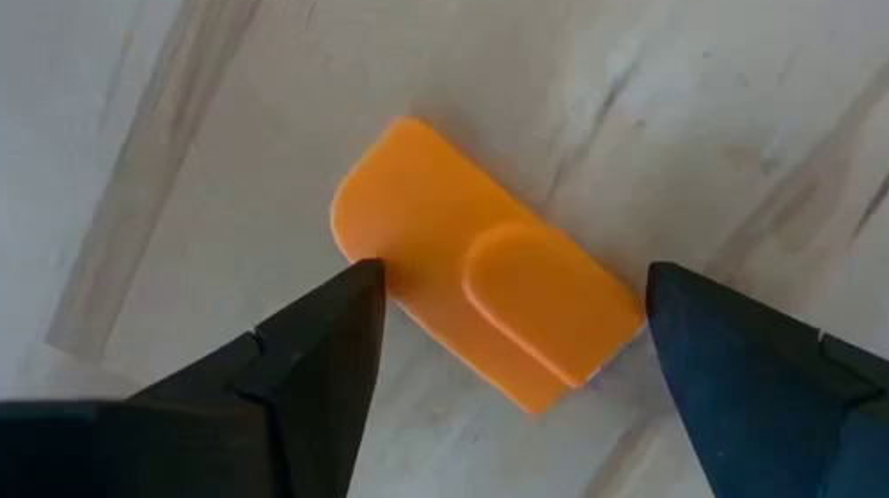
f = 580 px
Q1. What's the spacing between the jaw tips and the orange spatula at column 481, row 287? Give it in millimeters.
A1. Something like 8 mm.

